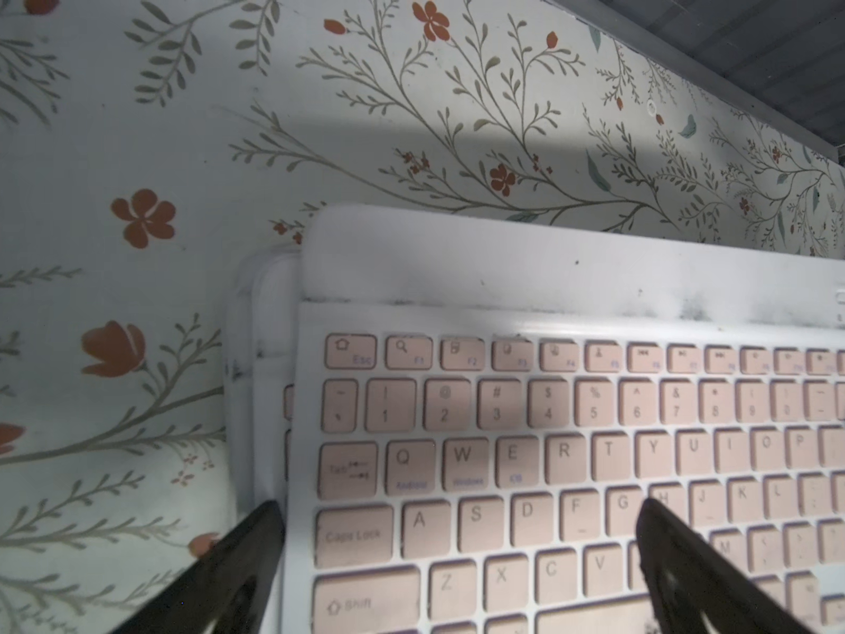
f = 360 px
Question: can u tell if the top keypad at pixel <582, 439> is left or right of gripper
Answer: From the hand's current position, the top keypad at pixel <582, 439> is to the right.

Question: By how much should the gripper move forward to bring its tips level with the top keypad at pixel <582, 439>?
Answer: The fingertips would draw even with the top keypad at pixel <582, 439> after a forward move of 2.4 centimeters.

